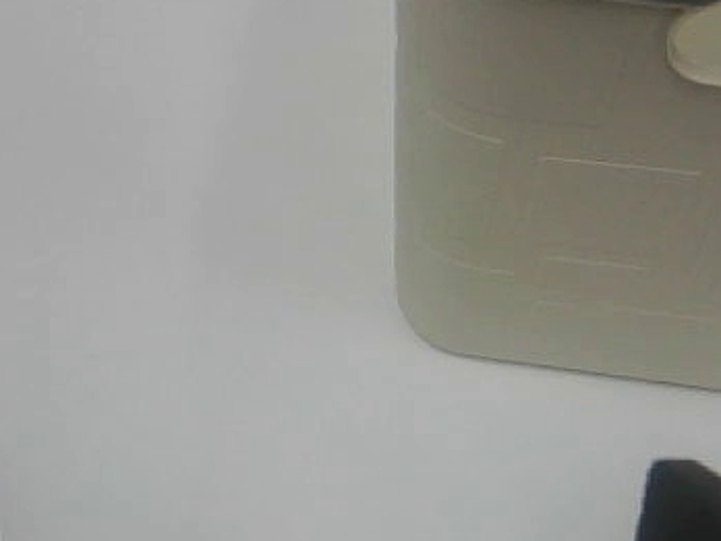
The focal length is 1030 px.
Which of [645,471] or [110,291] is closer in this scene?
[645,471]

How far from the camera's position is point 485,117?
305mm

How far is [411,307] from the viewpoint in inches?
16.45

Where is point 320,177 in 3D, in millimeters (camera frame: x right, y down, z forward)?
(-19, -44, 485)

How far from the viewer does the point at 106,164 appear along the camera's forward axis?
0.486m

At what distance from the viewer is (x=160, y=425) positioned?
398 mm

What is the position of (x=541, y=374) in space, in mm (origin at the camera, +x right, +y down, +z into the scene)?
(73, 42, 420)

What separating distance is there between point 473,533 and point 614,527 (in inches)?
2.01

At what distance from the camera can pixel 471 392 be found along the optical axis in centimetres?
41.4

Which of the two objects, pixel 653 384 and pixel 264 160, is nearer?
pixel 653 384

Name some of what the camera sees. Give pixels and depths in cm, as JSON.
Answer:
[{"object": "beige bin", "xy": [626, 218], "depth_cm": 33.2}]

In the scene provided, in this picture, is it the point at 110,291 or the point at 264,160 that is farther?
the point at 264,160

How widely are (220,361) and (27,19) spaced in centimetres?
25.1

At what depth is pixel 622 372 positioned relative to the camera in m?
0.415

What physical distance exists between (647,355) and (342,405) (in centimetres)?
11.8

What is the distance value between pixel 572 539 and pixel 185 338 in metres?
0.170

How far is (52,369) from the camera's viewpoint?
41.2 cm

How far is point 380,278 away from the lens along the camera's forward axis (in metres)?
0.449
